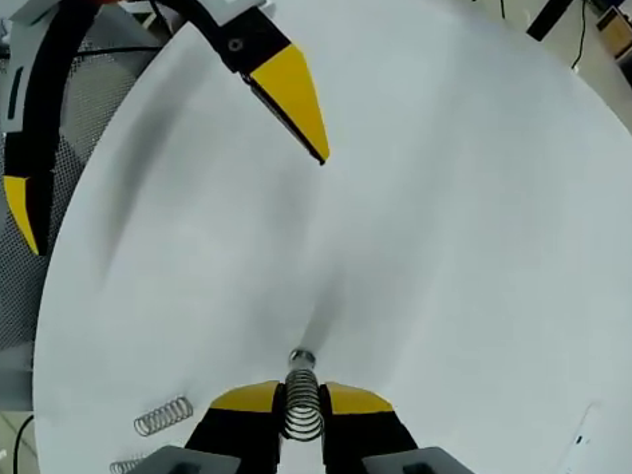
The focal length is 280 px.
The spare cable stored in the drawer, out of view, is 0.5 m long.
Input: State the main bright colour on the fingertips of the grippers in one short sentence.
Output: The fingertips are bright yellow.
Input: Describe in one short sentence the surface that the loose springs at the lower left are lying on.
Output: They are lying on a smooth white tabletop with a curved edge.
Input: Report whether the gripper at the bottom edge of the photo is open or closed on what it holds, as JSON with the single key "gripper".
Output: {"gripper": "closed"}
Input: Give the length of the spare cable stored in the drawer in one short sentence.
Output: The spare cable is 0.5 m long.
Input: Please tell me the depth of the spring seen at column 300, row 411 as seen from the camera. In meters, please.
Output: 0.093
